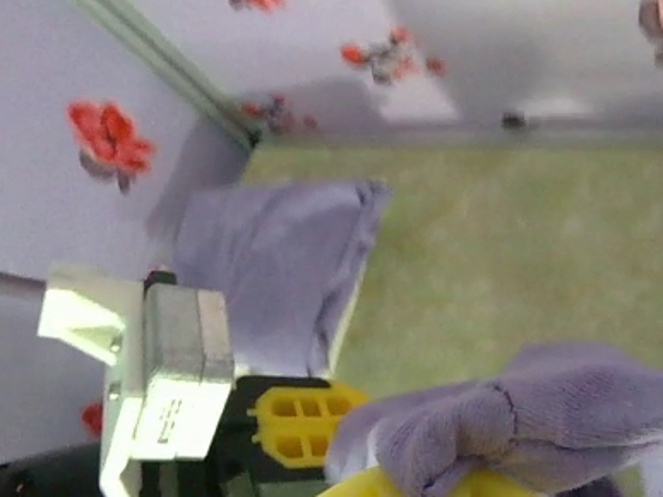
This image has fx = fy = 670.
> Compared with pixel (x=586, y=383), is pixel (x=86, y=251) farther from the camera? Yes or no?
yes
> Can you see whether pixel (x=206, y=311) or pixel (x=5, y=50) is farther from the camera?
pixel (x=5, y=50)
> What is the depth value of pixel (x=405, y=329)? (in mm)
618 mm
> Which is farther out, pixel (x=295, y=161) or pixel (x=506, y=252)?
pixel (x=295, y=161)
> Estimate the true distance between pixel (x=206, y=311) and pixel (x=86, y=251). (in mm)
641 mm
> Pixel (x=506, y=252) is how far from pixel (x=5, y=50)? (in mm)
547 mm
